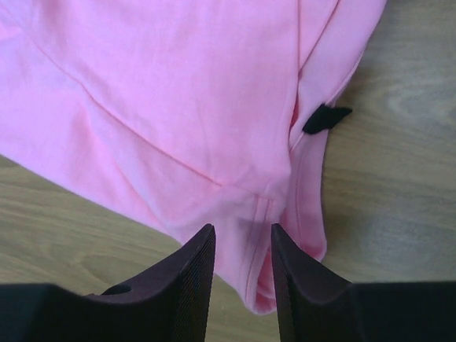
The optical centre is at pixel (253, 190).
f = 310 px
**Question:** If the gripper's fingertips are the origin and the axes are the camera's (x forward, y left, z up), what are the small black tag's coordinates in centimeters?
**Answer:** (-0.6, -3.9, 5.3)

